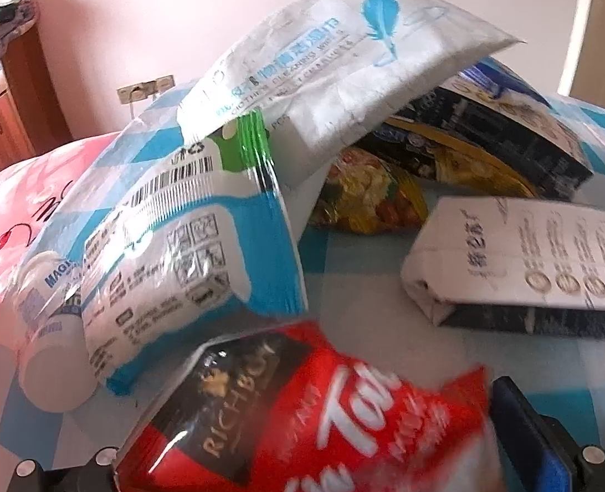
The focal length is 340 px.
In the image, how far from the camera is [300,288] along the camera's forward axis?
0.305 feet

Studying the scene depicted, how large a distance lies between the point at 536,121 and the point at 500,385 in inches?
6.10

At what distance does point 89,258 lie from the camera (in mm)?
119

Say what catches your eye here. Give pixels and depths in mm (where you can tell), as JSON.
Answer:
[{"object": "yellow snack bag", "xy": [372, 199], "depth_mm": 152}, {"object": "large white wipes pack", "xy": [344, 55], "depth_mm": 113}, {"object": "blue-and-white refill bag", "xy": [178, 254], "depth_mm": 90}, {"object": "white bottle", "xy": [51, 337]}, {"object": "red Teh Tarik milk-tea pouch", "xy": [311, 442], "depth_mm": 61}, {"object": "white-and-navy milk-powder bag", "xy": [549, 265], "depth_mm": 109}]

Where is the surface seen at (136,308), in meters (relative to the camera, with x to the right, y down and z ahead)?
(-0.051, 0.017, 0.093)

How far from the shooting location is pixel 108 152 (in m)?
0.279

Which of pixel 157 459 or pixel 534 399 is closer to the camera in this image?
pixel 157 459

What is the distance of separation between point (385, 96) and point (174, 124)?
0.814 ft

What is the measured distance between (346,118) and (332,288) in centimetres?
7.1

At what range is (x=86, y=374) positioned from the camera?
0.393ft

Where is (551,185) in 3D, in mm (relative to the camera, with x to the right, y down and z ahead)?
(143, -41, 159)

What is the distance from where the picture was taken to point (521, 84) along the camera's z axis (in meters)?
0.151

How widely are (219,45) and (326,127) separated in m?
1.451

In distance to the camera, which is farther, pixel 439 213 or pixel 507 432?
pixel 439 213

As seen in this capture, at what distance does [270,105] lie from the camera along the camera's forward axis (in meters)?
0.119

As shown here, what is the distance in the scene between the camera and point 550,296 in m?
0.100

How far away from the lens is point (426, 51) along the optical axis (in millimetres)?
101

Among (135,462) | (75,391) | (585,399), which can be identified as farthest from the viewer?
(75,391)
